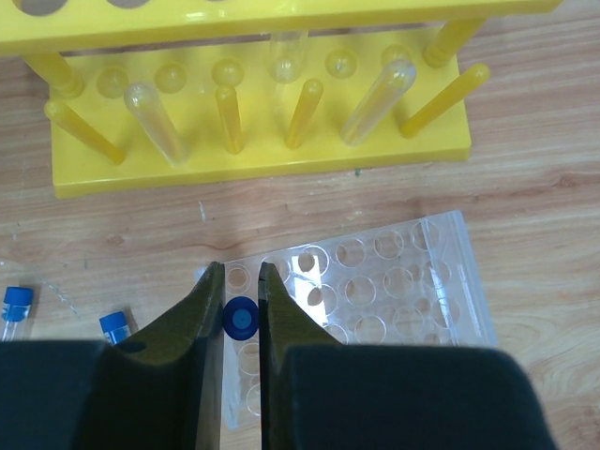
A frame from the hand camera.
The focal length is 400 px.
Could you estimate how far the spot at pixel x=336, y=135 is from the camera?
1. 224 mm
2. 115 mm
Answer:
1.
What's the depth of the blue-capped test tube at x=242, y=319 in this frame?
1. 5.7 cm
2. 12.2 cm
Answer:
2.
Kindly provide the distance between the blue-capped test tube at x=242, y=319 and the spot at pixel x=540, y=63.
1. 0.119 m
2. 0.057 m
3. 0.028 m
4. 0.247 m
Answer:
4.
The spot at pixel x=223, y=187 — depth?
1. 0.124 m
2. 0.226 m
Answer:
2.
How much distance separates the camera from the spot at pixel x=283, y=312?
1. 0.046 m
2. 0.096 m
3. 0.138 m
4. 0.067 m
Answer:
2.
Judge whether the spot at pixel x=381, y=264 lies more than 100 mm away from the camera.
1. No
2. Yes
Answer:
2.
